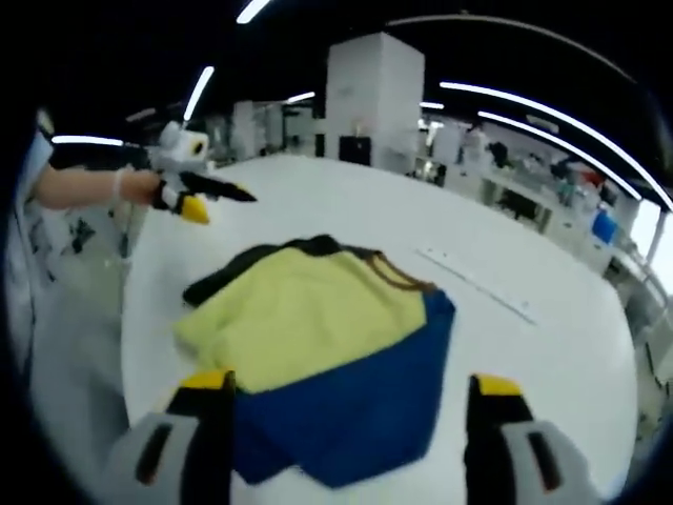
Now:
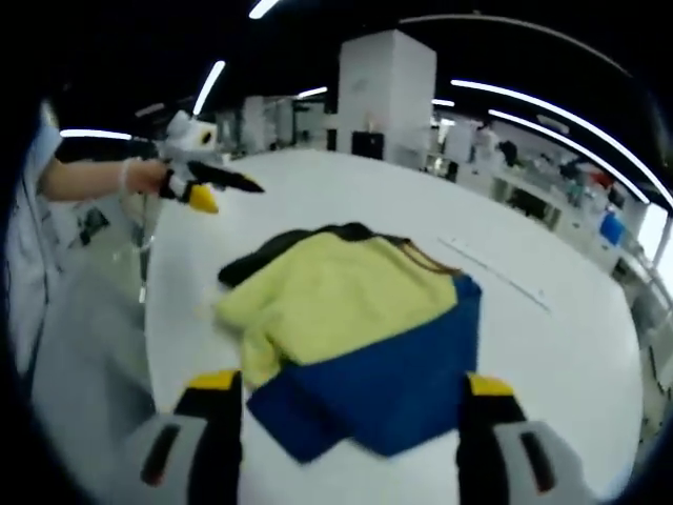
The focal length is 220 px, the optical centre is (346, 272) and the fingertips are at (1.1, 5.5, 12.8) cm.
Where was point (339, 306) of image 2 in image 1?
[295, 329]
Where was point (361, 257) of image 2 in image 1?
[325, 273]
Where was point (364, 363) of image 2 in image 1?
[313, 393]
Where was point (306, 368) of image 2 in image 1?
[255, 397]
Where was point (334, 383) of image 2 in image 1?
[283, 413]
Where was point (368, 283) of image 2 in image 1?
[329, 303]
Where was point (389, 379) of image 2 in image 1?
[339, 410]
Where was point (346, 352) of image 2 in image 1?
[297, 380]
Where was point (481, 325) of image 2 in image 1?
[451, 347]
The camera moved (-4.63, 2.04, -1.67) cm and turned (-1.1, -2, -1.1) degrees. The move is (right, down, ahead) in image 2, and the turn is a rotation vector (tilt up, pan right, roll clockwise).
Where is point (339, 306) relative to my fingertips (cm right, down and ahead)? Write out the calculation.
In image 1: (295, 329)
Lens distortion: small
With the camera's turn undone = (295, 329) rotated by (1.1, 2, 1.1) degrees = (302, 323)
Shift in x = 302 - 339 = -37 px
Pixels from centre = 302 - 346 = -44 px
Depth = (focal length * move right - pixels from centre * move ahead) / shift = (220 * (-4.63) - (-44) * (-1.67)) / (-37) = (-1018.6 - 73.48) / (-37) = -1092.08 / (-37) = 29.5 cm
Right of the camera: about -1.0 cm
Down from the camera: about 4.7 cm
Offset = (right, down, depth) - fingertips = (-1.0, 4.7, 29.5) - (1.1, 5.5, 12.8) = (-2.1, -0.8, 16.7) cm
Would the fingertips close on that exact spot? no
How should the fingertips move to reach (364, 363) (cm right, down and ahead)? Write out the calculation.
In image 1: (313, 393)
Lens distortion: too large to triangulate
Depth: about 20.5 cm
Right of the camera: about 1.8 cm
Down from the camera: about 9.1 cm
Offset = (right, down, depth) - fingertips = (1.8, 9.1, 20.5) - (1.1, 5.5, 12.8) = (0.7, 3.6, 7.7) cm
Would the fingertips close on that exact spot? no
